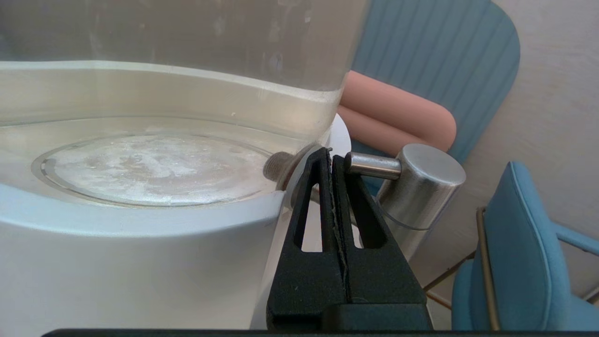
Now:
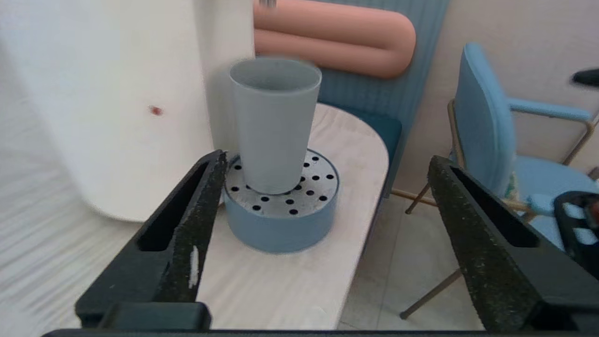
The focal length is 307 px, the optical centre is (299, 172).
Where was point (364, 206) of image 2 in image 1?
out of view
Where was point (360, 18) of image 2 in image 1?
[403, 103]
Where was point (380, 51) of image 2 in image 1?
[416, 140]
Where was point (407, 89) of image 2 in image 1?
hidden
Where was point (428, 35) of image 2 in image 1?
[469, 135]
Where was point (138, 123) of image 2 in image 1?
out of view
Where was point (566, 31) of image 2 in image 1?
out of view
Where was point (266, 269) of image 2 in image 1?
out of view
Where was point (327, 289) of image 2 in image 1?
out of view
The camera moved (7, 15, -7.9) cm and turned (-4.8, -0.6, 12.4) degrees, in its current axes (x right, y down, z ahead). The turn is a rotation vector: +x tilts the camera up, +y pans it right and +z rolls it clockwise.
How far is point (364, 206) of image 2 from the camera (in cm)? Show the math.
Same point in image 1: out of view, so can't triangulate
Depth ≈ 37.0 cm
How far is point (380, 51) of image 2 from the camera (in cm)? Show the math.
Same point in image 1: (416, 140)
Lens distortion: small
With the camera's turn undone = (416, 140) rotated by (4.8, 0.6, -12.4) degrees = (409, 88)
Parallax in y = 88 − 51 = 37 px
Pixels from centre = 88 − 172 = -84 px
Depth = (focal length × move down − pixels from centre × move ahead) / parallax = (307 × 15 − (-84) × (-7.9)) / 37 = (4605 − 663.6) / 37 = 3941.4 / 37 = 106.5 cm
